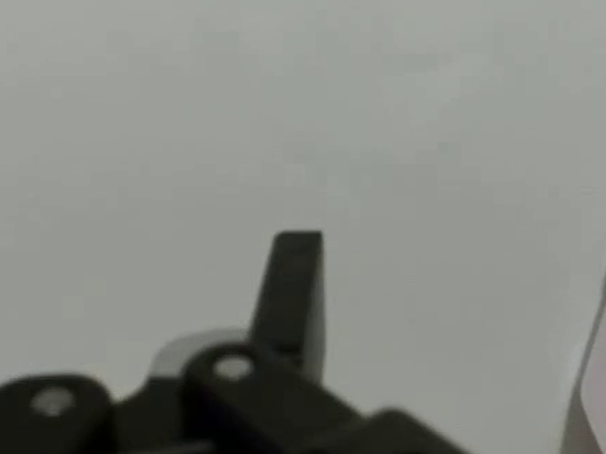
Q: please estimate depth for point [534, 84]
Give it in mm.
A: ~212 mm
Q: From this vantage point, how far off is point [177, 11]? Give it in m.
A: ~0.21 m
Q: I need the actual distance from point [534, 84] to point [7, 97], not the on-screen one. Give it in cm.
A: ~11 cm
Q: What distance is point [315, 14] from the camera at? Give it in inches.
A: ~8 in
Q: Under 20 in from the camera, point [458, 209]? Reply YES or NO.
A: YES
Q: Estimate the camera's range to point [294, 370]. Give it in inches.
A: ~5 in
